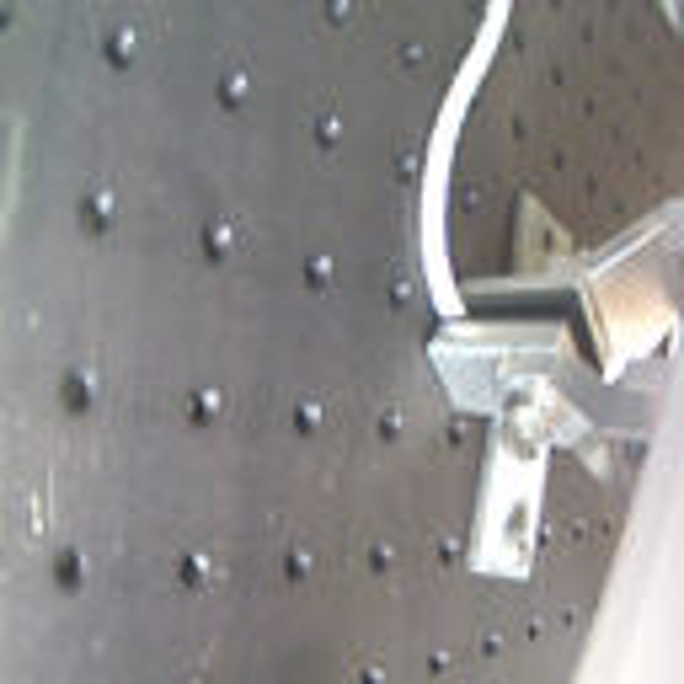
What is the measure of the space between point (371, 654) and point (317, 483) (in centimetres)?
3.8

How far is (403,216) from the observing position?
140 millimetres

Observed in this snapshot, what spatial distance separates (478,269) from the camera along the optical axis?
0.157m

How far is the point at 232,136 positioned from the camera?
112 millimetres

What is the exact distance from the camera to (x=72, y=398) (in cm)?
9.3

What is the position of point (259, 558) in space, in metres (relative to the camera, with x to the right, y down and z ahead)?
(-0.017, 0.033, 0.115)

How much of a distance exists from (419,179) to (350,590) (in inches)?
3.10

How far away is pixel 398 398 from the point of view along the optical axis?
5.45 inches

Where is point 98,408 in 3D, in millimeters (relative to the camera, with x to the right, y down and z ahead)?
(-43, 8, 96)

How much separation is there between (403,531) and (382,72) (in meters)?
0.087

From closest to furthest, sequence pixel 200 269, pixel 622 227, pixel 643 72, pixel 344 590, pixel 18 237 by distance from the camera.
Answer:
pixel 18 237 → pixel 200 269 → pixel 344 590 → pixel 622 227 → pixel 643 72

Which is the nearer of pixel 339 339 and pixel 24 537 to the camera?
pixel 24 537

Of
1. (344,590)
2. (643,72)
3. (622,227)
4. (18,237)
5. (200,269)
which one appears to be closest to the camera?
(18,237)

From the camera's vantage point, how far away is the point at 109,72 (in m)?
0.096

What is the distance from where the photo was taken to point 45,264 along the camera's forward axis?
0.090 m

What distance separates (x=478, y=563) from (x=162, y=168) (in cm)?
11.4

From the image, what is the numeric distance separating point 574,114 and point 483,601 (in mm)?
134

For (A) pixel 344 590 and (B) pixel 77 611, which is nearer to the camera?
(B) pixel 77 611

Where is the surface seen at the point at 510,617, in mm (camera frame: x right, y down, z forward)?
(54, 65, 168)

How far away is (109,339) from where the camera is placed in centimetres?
9.7

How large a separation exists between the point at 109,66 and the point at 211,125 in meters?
0.022

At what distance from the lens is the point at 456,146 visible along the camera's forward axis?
0.152 m
